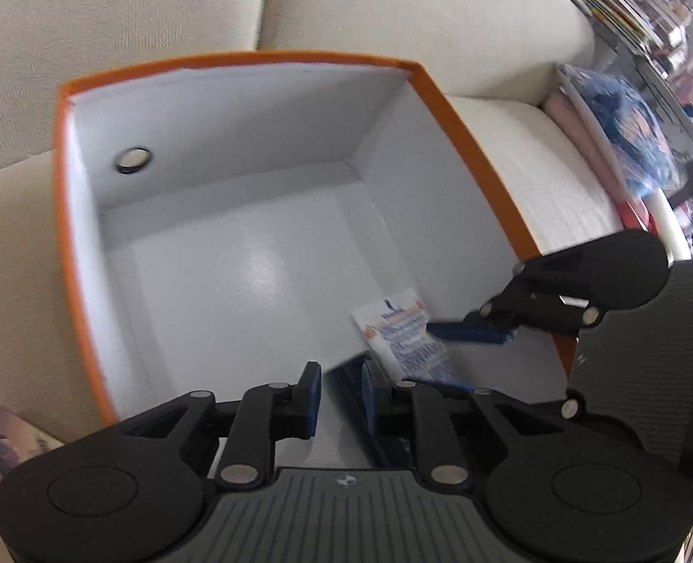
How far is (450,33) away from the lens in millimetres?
388

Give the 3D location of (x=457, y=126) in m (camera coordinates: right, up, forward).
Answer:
(0.070, 0.098, 0.205)

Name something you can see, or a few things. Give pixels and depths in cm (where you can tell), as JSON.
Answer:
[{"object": "photo card", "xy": [6, 449]}, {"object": "cream sofa", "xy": [104, 22], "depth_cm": 17.4}]

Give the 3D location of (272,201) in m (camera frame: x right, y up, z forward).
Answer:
(-0.053, 0.058, 0.251)

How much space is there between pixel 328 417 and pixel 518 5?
2.101 feet

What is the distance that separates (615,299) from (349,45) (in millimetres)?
363

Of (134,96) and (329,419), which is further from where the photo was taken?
(329,419)

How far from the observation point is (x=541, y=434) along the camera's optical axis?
2.86 inches

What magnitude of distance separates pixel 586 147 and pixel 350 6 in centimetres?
56.7

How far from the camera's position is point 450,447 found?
0.068 meters

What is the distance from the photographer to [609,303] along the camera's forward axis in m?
0.110

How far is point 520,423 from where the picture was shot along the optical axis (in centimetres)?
7.9

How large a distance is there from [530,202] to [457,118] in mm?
260

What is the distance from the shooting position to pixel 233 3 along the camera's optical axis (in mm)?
230

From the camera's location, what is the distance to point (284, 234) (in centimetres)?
24.6

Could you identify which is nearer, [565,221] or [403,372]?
[403,372]

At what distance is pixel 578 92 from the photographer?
539 mm

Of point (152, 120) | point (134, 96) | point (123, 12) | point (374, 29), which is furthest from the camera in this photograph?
point (374, 29)
